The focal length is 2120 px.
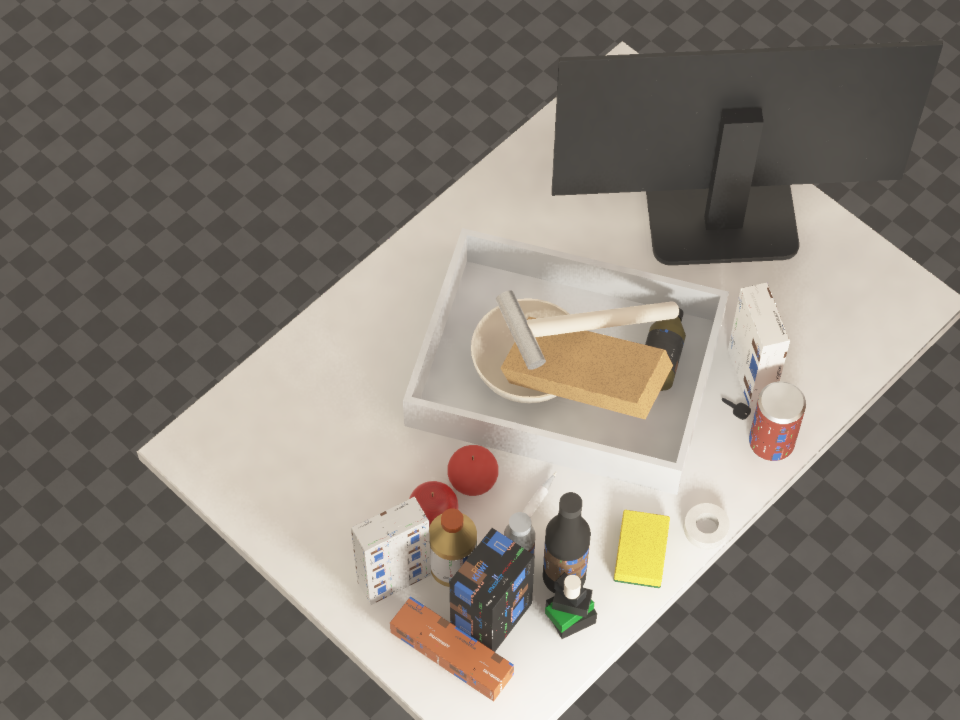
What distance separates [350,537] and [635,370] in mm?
458

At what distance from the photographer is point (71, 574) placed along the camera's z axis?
386.1 centimetres

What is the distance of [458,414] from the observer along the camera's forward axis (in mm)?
2952

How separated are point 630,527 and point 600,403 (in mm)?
176

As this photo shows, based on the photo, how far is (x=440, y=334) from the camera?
308.3 cm

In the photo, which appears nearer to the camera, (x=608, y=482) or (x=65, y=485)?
(x=608, y=482)

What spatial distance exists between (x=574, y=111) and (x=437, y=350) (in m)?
0.41

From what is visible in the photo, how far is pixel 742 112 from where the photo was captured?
2956mm

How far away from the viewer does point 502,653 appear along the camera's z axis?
2.86 metres

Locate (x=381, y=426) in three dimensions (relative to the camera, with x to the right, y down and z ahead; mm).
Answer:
(-141, 95, 3027)

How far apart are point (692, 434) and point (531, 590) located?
0.34 m

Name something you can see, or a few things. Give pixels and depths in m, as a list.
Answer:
- marker [538,497]: 2.956 m
- monitor [736,136]: 2.974 m

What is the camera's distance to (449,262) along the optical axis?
3.16m

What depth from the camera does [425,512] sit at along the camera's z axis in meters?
2.90

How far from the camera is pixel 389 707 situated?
373.6 cm

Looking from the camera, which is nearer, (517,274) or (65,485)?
(517,274)

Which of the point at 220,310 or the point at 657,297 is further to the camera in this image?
the point at 220,310

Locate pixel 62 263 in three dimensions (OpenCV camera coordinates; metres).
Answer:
(-0.826, -0.191, 4.191)
